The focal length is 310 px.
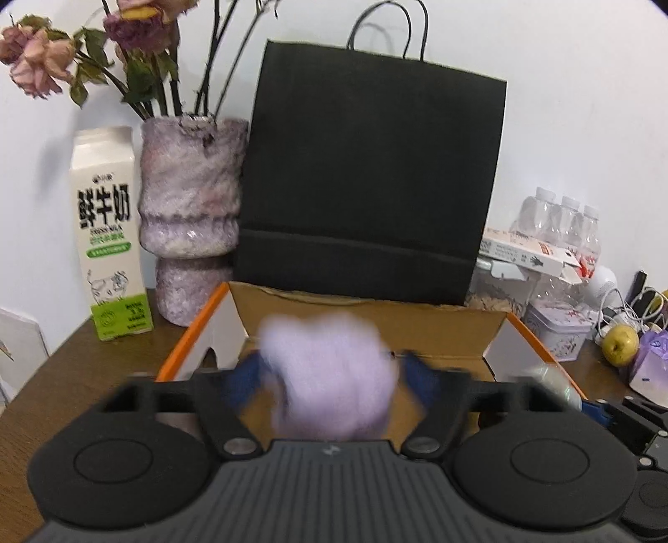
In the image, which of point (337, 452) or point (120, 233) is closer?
point (337, 452)

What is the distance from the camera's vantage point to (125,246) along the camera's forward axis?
273mm

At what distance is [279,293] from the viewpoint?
316 mm

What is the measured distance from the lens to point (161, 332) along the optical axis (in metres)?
0.324

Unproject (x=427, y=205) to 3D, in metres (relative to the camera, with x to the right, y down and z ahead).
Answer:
(0.095, -0.072, 0.293)

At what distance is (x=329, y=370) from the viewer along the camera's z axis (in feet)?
0.354

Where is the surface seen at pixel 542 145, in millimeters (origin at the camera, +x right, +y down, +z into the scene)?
(324, -204, 367)

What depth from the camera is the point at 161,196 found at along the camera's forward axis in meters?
0.269

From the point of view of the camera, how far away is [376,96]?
0.258 meters

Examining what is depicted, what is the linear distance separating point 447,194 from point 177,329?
1.103ft

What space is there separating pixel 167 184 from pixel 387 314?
0.859 ft

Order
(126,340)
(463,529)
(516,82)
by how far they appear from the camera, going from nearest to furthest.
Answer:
(463,529)
(126,340)
(516,82)

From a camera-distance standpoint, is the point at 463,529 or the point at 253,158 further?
the point at 253,158

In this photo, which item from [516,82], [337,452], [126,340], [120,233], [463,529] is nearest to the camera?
[463,529]

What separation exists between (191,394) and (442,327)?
0.301m

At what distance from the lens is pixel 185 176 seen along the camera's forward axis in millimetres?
266

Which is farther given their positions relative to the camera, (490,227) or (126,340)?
(490,227)

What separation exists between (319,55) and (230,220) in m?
0.194

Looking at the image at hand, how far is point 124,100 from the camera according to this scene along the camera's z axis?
22.5 cm

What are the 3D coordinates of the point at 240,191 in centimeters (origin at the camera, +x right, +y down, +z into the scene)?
(-9.6, -9.0, 30.5)

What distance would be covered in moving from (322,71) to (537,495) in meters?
0.322

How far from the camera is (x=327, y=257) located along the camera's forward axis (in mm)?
314

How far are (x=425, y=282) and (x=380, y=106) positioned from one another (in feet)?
0.612
